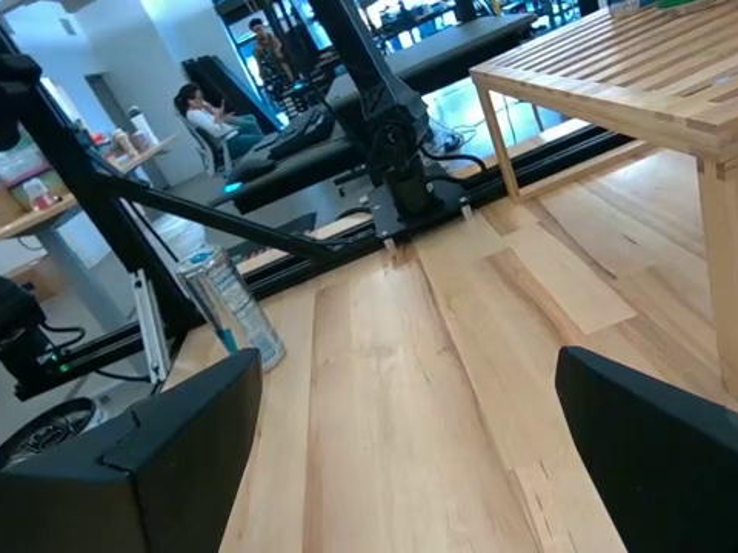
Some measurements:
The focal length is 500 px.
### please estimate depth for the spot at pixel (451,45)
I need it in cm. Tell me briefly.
100.5 cm from the camera.

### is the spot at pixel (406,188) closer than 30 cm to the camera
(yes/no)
No

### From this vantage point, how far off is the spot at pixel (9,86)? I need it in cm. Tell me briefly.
Depth: 53.9 cm.

